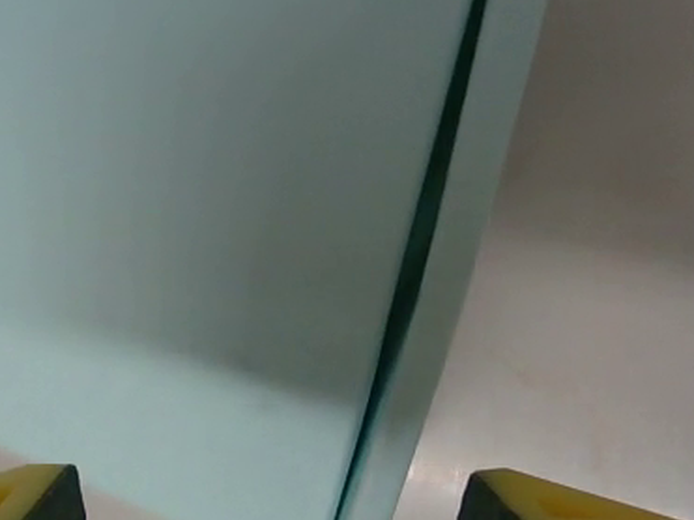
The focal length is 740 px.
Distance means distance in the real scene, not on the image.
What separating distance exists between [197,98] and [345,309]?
0.036 meters

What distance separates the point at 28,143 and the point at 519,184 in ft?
0.273

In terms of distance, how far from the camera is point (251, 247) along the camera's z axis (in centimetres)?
10.3

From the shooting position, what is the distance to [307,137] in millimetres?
98

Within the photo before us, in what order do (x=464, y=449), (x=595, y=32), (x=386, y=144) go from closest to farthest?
(x=386, y=144)
(x=595, y=32)
(x=464, y=449)

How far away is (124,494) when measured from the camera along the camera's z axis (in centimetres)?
11.9

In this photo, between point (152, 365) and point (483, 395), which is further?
point (483, 395)

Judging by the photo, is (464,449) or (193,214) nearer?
(193,214)

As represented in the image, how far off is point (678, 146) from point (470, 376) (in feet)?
0.177

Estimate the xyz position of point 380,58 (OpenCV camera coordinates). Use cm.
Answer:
(0.4, -2.5, 9.3)

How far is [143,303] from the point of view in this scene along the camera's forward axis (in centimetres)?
11.1

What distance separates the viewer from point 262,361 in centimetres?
10.7

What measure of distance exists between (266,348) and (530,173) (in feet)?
0.189

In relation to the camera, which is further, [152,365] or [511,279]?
[511,279]

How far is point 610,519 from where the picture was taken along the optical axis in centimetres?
8.0

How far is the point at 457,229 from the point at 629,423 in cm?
6.3

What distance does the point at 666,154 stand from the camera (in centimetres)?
12.6

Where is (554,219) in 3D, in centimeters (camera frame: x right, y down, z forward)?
(3.6, -0.7, 13.3)

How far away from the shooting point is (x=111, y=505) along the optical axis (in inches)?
6.92

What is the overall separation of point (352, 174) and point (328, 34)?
0.018 m

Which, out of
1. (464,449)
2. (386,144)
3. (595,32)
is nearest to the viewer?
(386,144)

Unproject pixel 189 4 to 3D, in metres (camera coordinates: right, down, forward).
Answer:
(-0.022, -0.035, 0.099)

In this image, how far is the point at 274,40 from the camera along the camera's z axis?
0.316ft
